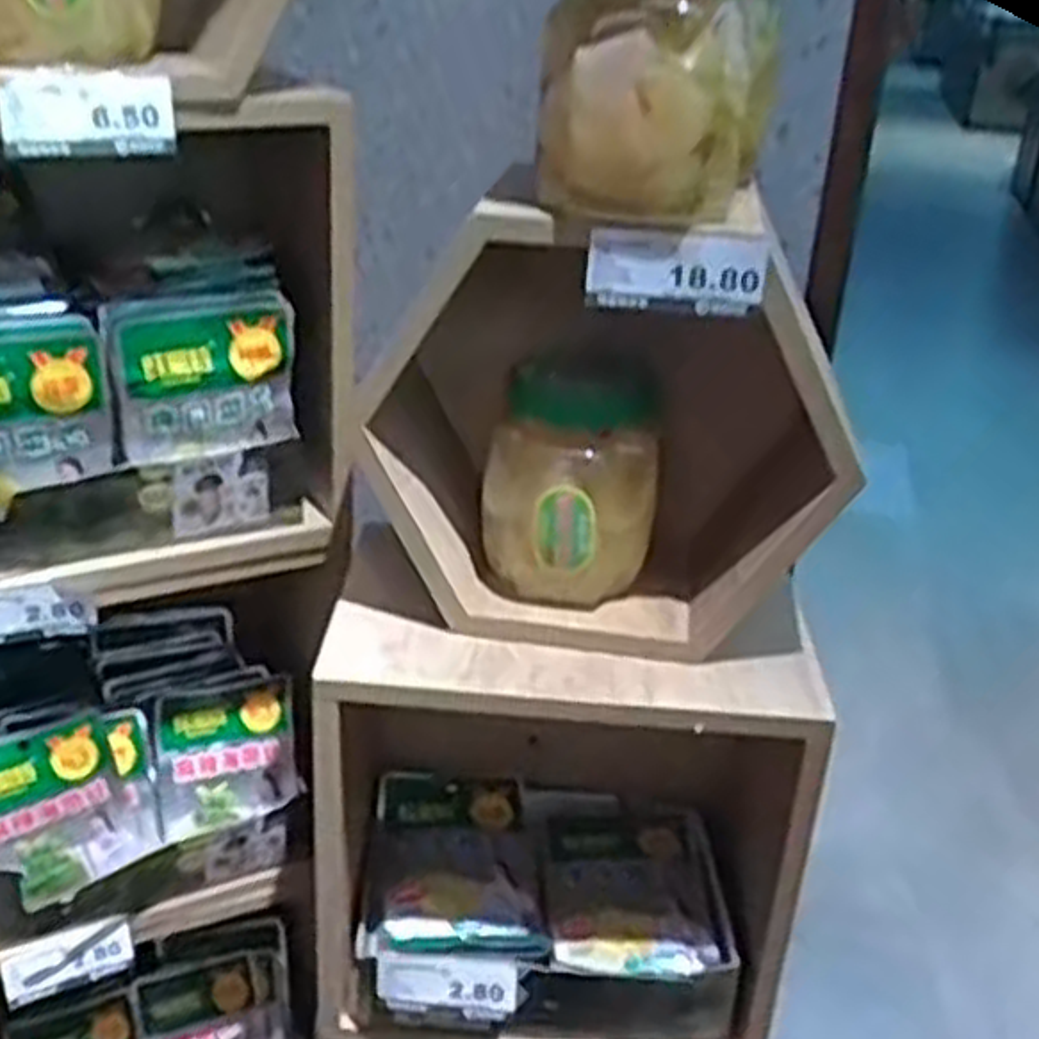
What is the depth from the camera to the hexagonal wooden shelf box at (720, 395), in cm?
70.7
